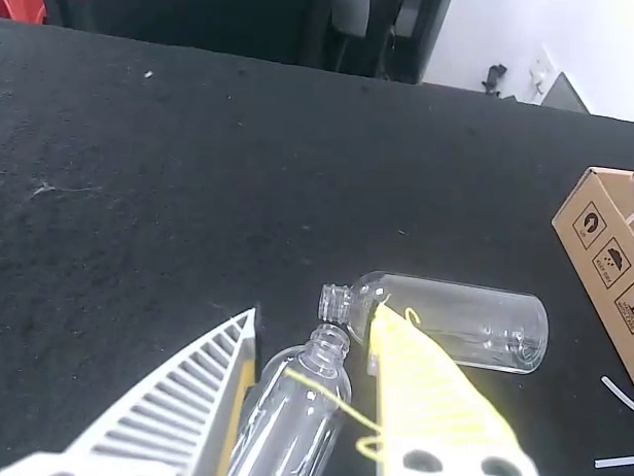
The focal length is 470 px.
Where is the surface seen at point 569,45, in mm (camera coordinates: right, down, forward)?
(774, -589, 1446)

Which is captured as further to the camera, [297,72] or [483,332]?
[297,72]

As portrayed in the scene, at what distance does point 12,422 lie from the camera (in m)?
0.21

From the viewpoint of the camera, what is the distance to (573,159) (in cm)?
42.0

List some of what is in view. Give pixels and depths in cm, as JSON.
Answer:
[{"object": "small bottle", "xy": [295, 404], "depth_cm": 21.0}]

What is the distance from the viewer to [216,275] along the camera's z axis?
0.27 metres

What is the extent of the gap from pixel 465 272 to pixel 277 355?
141mm

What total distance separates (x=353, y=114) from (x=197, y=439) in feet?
1.18

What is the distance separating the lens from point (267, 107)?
39.2 centimetres

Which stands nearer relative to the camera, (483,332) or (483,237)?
(483,332)

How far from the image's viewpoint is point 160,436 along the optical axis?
0.268 ft

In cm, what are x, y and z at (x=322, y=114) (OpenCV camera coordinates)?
(0.5, -10.5, 40.0)

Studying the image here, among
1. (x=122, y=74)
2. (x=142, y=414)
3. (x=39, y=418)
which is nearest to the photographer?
(x=142, y=414)

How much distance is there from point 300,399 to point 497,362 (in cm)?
10.9

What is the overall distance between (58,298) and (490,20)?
199.3 cm

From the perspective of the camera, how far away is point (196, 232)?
293mm

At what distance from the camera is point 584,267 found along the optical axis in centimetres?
32.4

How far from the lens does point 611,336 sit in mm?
294
